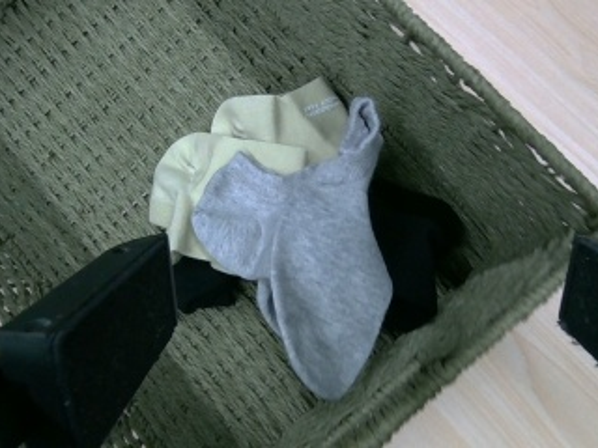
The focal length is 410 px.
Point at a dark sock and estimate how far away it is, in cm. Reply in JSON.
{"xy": [204, 284], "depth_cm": 24.0}
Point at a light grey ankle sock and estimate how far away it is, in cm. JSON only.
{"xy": [281, 226], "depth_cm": 22.1}
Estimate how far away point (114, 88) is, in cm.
29.6
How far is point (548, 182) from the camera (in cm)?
16.0
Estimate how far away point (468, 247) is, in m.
0.261
